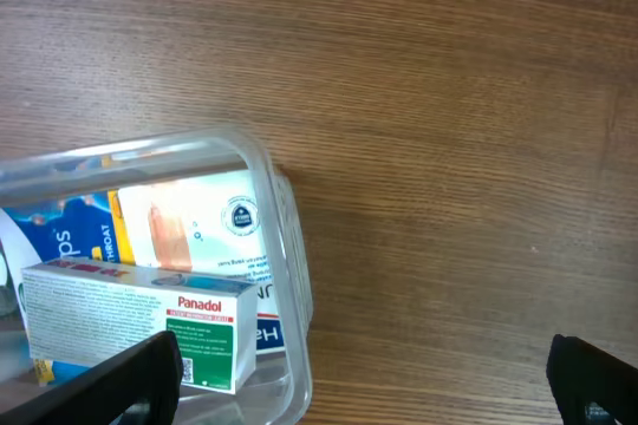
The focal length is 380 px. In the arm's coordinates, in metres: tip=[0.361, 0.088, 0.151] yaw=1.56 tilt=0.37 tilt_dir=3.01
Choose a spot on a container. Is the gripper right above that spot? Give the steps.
Container: at (169, 157)
Where the gripper would land: (364, 247)
Offset right in the picture: about -0.106 m
Offset up in the picture: about 0.056 m
Picture right, in the arm's axes = (cos(yaw), sin(yaw)) = (cos(1.56), sin(1.56)) = (0.011, 1.000)
Picture up, in the arm's axes = (-sin(yaw), cos(yaw)) = (-1.000, 0.011)
Move = offset right * picture right + offset up * picture up = -0.106 * (0.011, 1.000) + 0.056 * (-1.000, 0.011) = (-0.057, -0.105) m
Target = tip + move = (0.361, 0.088) + (-0.057, -0.105) = (0.304, -0.017) m
Distance to move = sqrt((-0.057)^2 + (-0.105)^2) = 0.119 m
Lined up (within 0.02 m)? 0.119 >= 0.02, so no
